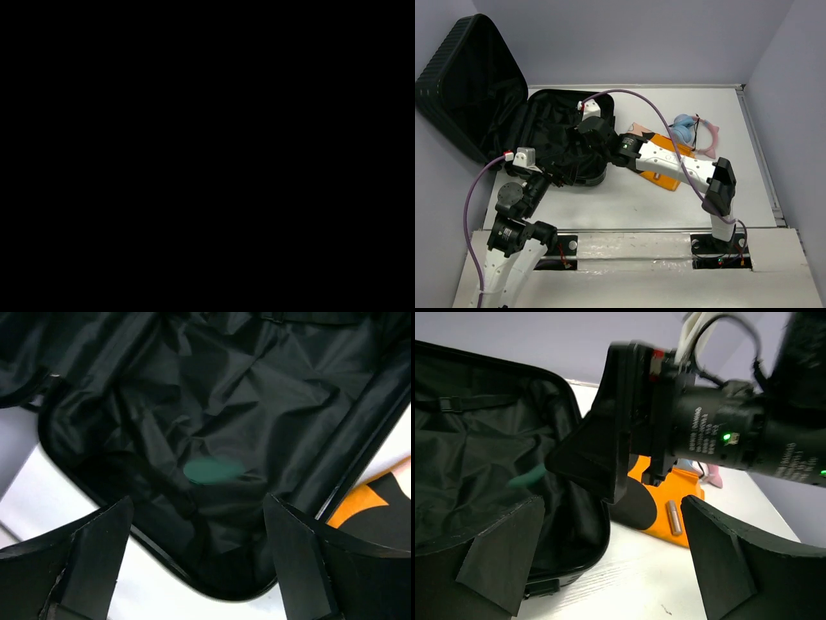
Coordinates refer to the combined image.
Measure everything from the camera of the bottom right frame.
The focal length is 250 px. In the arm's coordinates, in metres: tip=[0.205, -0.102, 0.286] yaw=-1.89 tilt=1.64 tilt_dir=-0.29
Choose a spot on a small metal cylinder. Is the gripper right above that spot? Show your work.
Small metal cylinder: pixel (674, 517)
Spot straight below the gripper: (543, 598)
Error right in the image ≈ 0.241 m
Error up in the image ≈ 0.198 m
Image right, in the arm's axes = (cos(yaw), sin(yaw)) = (cos(-1.89), sin(-1.89)) = (-0.314, -0.949)
Image up, in the arm's axes = (-sin(yaw), cos(yaw)) = (0.949, -0.314)
Move = error right × image right + error up × image up = 0.241 × (-0.314, -0.949) + 0.198 × (0.949, -0.314) = (0.112, -0.291) m
Target = tip + move = (0.205, -0.102) + (0.112, -0.291) = (0.317, -0.393) m
Length of the move = √(0.112² + (-0.291)²) = 0.312 m
Lined up (within 0.02 m)? 0.312 ≥ 0.02, so no
